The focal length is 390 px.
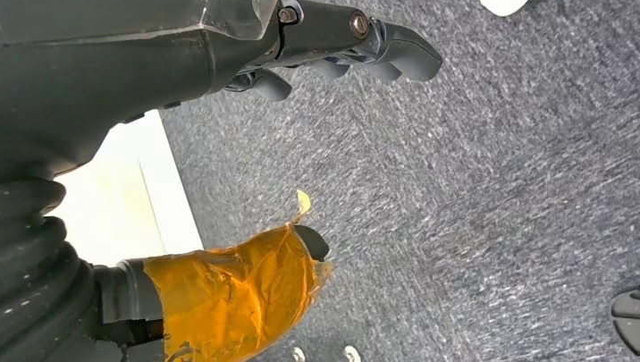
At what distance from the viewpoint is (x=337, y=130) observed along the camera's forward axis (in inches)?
36.90

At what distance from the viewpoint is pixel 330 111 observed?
0.947 meters

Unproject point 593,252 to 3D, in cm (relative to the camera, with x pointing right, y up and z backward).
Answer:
(41.9, -11.0, -57.2)

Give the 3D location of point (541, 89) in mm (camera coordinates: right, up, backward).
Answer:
(357, 147, -602)

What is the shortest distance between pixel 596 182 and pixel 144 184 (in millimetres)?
1425

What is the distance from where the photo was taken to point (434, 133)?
2.457ft

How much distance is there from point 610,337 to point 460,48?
530mm

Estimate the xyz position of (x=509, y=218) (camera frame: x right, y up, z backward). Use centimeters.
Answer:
(33.2, -6.6, -65.9)

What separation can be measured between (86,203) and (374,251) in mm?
1017

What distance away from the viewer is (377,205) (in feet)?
2.847

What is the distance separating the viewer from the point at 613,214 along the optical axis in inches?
21.55

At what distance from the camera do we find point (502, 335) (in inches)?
27.06

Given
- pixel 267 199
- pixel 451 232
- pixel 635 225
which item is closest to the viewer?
pixel 635 225

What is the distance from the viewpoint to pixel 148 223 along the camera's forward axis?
1.429 meters

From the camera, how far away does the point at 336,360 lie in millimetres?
1009

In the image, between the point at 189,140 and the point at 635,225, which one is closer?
the point at 635,225

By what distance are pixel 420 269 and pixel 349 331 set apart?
284mm

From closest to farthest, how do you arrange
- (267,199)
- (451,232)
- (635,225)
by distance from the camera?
(635,225), (451,232), (267,199)

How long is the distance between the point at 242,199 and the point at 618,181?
997 millimetres

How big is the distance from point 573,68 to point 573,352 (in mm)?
452

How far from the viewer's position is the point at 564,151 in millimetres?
587

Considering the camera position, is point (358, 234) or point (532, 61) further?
point (358, 234)

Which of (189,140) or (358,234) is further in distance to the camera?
(189,140)
